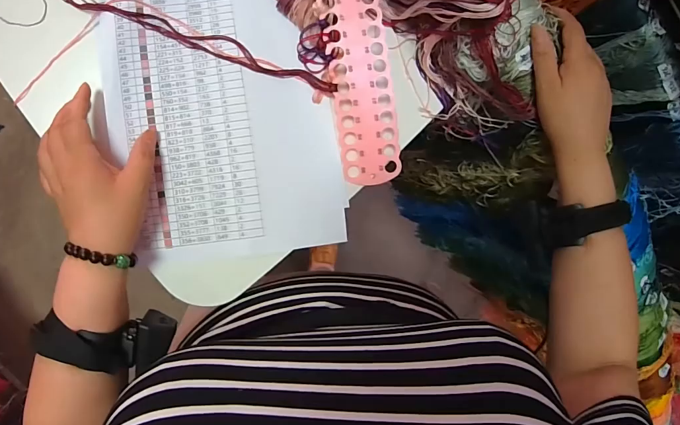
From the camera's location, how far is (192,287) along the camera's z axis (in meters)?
0.36

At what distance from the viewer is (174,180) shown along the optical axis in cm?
34.5

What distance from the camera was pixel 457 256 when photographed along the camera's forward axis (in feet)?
2.84

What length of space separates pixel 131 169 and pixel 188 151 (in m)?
0.06

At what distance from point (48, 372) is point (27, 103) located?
26.0cm

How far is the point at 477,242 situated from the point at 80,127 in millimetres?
627

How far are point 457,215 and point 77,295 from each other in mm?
584

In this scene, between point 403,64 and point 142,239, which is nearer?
point 142,239

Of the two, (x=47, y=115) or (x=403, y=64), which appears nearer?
(x=47, y=115)

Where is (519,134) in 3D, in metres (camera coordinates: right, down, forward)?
(0.188, -0.073, 0.383)

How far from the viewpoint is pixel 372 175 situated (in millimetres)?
386

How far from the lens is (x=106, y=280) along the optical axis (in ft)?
0.90

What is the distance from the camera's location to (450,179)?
0.59 metres

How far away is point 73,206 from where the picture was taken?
272mm

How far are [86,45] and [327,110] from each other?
0.789ft

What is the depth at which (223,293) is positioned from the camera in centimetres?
37.0

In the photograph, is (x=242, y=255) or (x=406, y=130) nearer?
(x=242, y=255)

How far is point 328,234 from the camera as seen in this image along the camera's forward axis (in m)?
0.39

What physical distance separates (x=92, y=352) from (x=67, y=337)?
0.083 ft

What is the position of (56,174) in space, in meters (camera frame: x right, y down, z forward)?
(-0.229, -0.029, 0.274)

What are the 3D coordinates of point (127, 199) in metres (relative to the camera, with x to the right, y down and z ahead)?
(-0.166, -0.009, 0.289)
